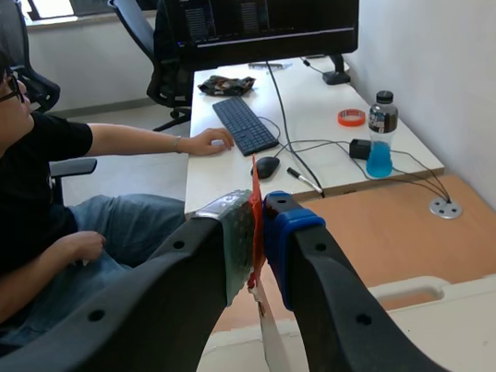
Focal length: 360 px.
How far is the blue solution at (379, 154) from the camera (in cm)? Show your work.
Real size ≈ 9.5 cm
Edges: (379, 141), (379, 177)
Size in the image = 177 - 141 = 36 px
Depth = focal length × real size / size in the image = 360 × 9.5 / 36 = 95.0 cm
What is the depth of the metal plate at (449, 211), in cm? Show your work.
Real size ≈ 7.4 cm
Edges: (429, 205), (461, 213)
Size in the image = √((461 - 429)² + (213 - 205)²) = 33 px
Depth = focal length × real size / size in the image = 360 × 7.4 / 33 = 80.7 cm
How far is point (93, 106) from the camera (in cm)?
315.2
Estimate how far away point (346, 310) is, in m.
0.068
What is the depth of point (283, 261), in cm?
10.6
